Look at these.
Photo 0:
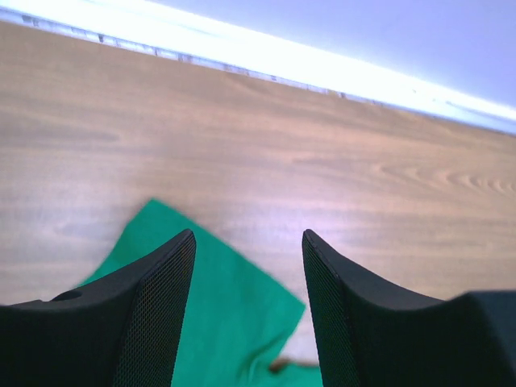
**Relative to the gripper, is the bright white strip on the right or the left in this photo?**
left

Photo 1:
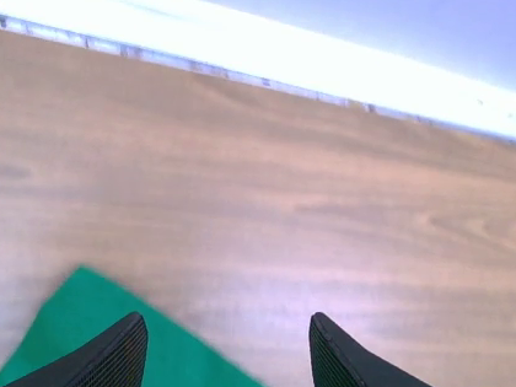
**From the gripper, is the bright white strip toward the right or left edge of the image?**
left

